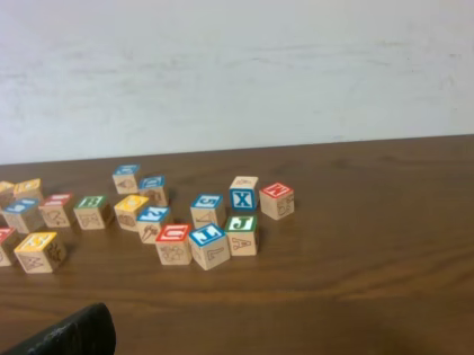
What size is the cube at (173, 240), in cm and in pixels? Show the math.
Actual size ~ 4.0 cm
Edge pixels: (173, 224), (173, 264)
Size in the image = 264 - 224 = 40 px
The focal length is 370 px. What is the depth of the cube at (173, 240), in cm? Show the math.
Distance = focal length * actual size / size in the image = 370 * 4.0 / 40 = 37.0 cm
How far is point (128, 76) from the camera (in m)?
0.55
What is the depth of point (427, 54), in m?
0.55
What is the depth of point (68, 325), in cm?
7.9
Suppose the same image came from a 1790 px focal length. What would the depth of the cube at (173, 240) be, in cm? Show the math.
Distance = focal length * actual size / size in the image = 1790 * 4.0 / 40 = 179.0 cm
